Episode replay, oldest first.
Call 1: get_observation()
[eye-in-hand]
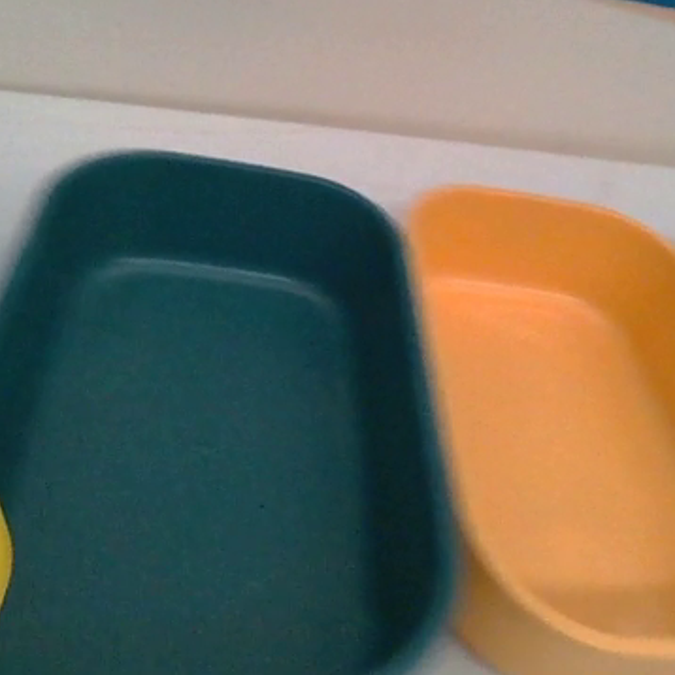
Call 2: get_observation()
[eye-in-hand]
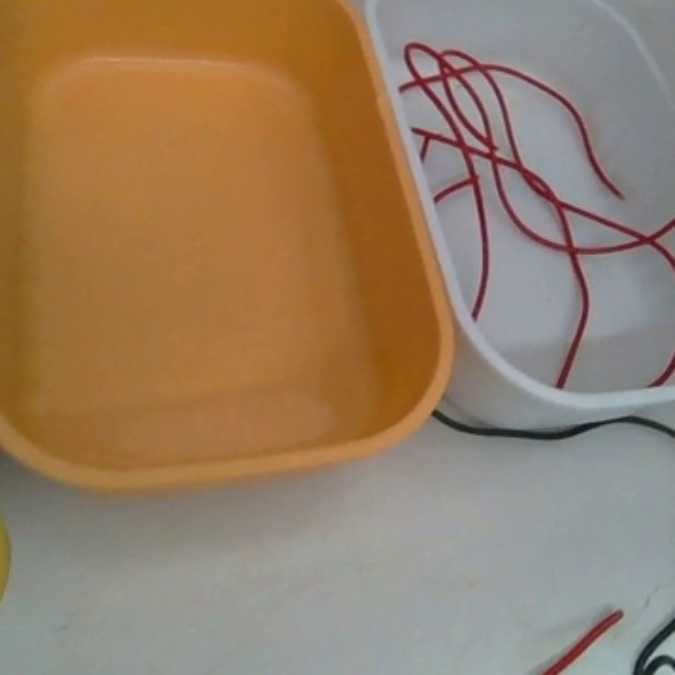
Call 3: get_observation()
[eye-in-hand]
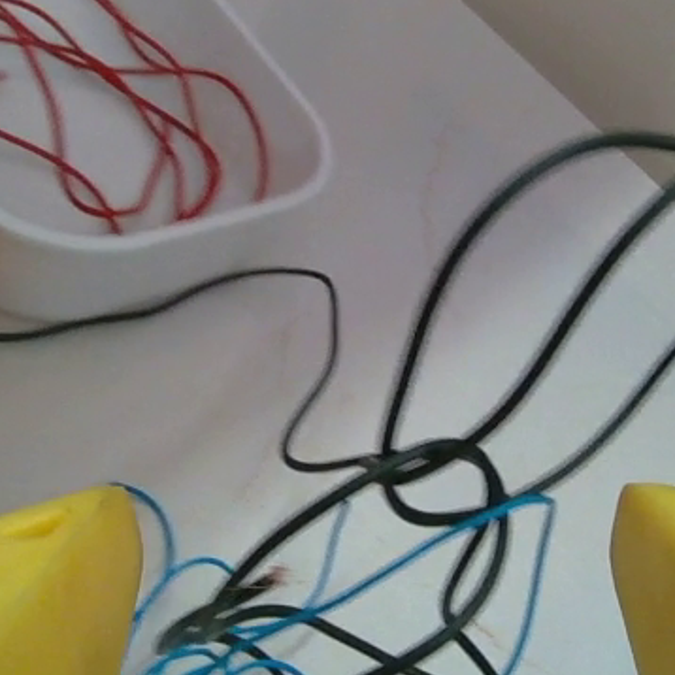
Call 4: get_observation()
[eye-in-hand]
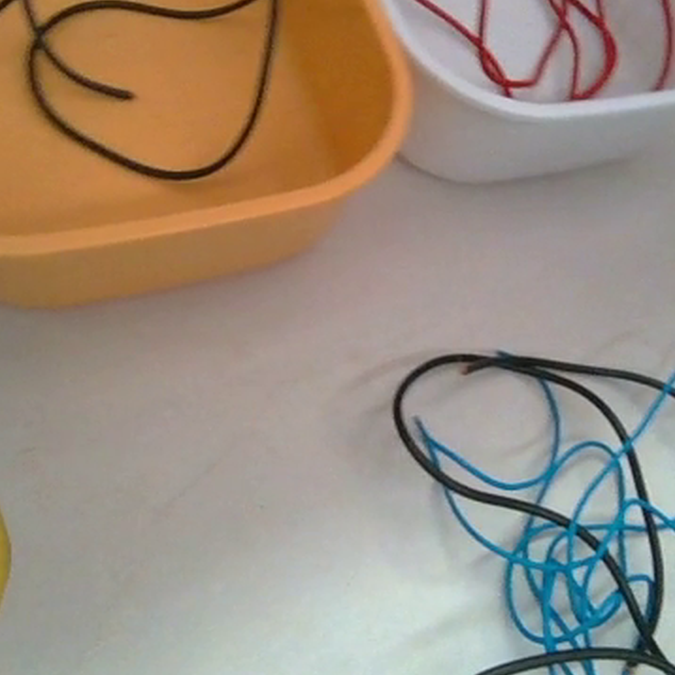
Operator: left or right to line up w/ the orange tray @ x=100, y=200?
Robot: left
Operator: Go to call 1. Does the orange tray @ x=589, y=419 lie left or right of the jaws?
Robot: right
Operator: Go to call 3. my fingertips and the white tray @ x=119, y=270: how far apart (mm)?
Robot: 186 millimetres
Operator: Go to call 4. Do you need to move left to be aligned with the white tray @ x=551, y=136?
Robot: no
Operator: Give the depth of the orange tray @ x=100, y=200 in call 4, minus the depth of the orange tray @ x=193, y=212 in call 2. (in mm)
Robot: -85 millimetres
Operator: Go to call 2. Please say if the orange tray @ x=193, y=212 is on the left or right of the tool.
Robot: left
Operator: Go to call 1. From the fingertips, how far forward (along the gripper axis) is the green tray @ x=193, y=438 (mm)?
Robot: 180 millimetres
